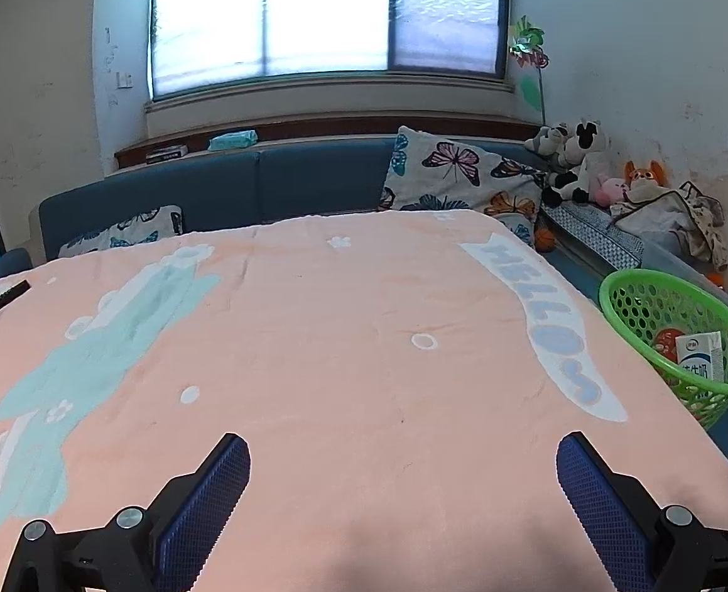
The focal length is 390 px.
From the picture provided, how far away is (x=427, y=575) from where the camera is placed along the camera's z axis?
0.580ft

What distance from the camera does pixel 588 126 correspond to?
1.165 meters

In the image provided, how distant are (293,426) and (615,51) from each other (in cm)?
166.0

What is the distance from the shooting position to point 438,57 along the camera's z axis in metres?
1.864

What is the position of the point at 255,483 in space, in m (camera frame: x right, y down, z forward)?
(-0.077, 0.127, 0.238)

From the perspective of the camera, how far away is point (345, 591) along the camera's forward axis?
17.1 centimetres

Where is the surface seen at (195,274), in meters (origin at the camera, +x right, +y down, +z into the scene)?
(-0.241, -0.033, 0.518)

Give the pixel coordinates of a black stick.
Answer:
(3, 301)

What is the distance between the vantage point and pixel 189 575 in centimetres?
6.3

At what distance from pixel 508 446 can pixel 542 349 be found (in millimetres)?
137

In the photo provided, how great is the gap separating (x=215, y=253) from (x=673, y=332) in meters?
0.716

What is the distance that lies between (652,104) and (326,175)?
120.8 centimetres

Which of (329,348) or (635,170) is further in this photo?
(635,170)

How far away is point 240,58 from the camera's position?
174.6cm

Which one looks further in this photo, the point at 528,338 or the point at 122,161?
the point at 122,161

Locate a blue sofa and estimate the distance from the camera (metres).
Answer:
[276,185], 1.335 metres

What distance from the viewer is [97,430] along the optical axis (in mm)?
274

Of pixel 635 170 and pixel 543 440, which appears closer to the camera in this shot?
pixel 543 440

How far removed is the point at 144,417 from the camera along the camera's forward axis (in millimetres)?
290

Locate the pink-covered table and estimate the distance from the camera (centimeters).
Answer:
(339, 342), 37.6 centimeters
